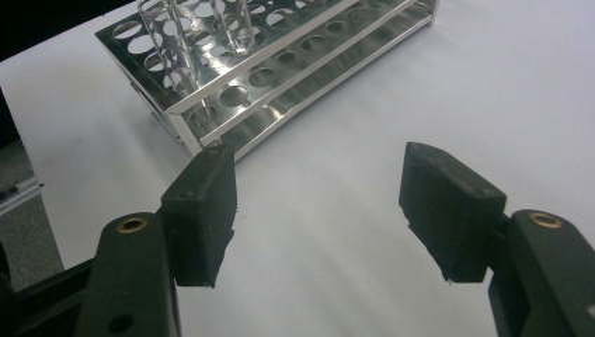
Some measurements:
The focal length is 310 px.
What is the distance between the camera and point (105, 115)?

That's 10.2 inches.

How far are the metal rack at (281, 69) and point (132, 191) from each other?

Straight line: 5.2 inches.

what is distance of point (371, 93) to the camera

9.3 inches from the camera.

